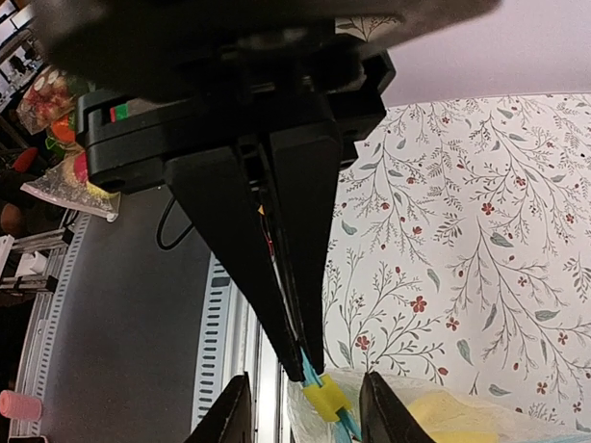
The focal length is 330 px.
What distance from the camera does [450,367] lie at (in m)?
0.30

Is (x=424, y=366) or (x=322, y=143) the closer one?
(x=322, y=143)

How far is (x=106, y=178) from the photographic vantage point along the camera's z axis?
8.0 cm

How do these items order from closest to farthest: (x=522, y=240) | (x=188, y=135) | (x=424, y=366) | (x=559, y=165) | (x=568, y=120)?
(x=188, y=135)
(x=424, y=366)
(x=522, y=240)
(x=559, y=165)
(x=568, y=120)

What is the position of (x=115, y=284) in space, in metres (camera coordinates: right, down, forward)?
(-0.304, 0.107, 0.493)

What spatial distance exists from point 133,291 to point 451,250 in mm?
469

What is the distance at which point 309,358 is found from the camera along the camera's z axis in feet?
0.32

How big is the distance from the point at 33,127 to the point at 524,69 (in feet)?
3.27

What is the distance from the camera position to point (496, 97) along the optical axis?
48.3cm

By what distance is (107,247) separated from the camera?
0.55 metres

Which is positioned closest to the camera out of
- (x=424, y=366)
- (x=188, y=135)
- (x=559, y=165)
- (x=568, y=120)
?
(x=188, y=135)

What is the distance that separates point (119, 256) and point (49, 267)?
0.782ft

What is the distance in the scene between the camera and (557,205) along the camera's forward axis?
0.35 metres

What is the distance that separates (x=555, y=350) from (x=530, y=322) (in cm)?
4.7

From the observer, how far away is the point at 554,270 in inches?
12.27

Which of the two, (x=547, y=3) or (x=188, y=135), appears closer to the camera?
(x=188, y=135)

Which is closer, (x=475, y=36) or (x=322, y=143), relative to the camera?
(x=322, y=143)

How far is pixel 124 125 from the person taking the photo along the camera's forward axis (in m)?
0.08

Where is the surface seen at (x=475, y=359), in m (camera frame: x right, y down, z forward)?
(0.194, 0.149, 0.295)

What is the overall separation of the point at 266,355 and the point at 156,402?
0.17 meters

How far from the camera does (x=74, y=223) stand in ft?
2.05

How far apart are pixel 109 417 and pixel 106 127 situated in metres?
0.48

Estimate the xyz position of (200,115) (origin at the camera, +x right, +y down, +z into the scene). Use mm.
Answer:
(-25, -27, 80)
